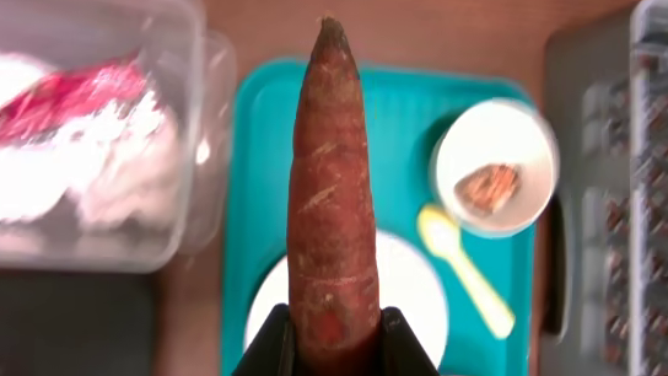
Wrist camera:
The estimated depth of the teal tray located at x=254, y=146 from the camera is 14.5 inches.
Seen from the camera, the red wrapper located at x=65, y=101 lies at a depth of 11.6 inches.
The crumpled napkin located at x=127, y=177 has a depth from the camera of 13.1 inches.
